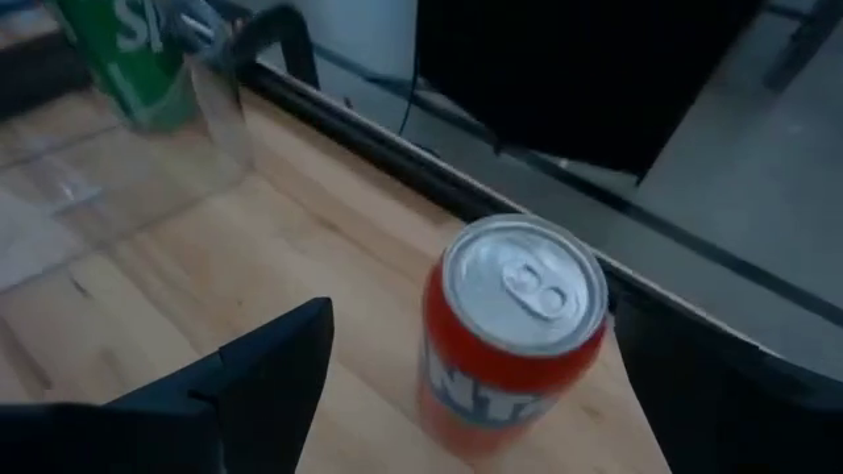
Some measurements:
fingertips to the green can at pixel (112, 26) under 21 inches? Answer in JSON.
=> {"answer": true}
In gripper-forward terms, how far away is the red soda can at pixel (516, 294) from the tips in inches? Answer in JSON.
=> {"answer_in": 1.1}
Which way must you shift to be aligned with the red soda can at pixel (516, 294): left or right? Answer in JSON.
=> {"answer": "right"}
